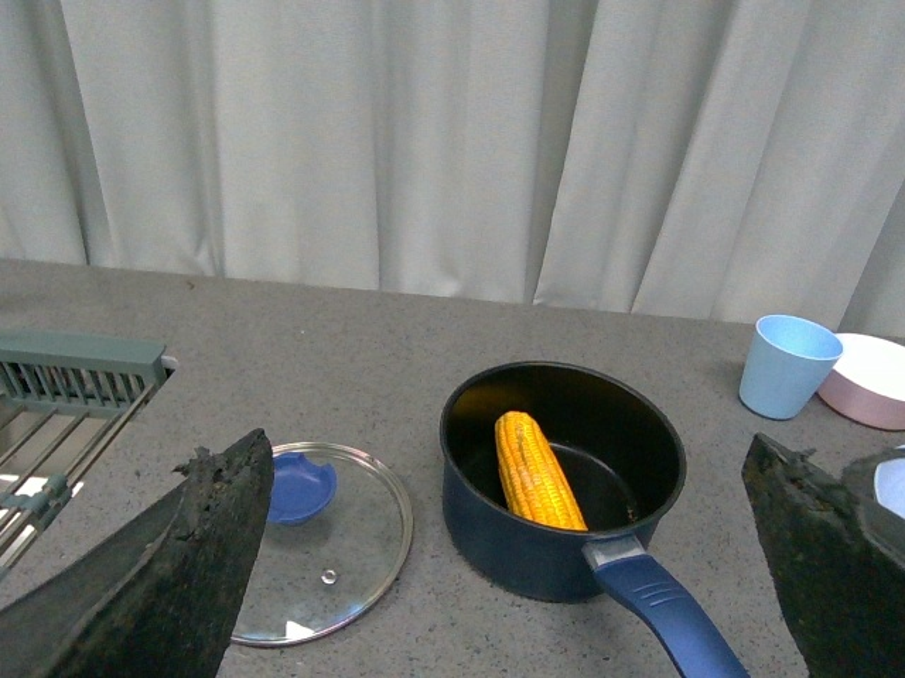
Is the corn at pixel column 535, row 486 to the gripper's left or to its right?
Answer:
Right.
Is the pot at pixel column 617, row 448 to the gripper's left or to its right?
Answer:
Right.
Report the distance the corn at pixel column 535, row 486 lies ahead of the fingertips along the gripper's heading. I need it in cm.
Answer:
20.4 centimeters.
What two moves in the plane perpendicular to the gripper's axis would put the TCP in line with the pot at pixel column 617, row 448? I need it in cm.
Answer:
Right: 12.4 centimeters, down: 23.3 centimeters.
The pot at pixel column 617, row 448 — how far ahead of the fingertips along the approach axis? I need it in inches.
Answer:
10.9 inches.
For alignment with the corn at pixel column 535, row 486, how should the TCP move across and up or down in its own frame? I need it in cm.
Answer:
Right: 4.6 centimeters, down: 20.5 centimeters.
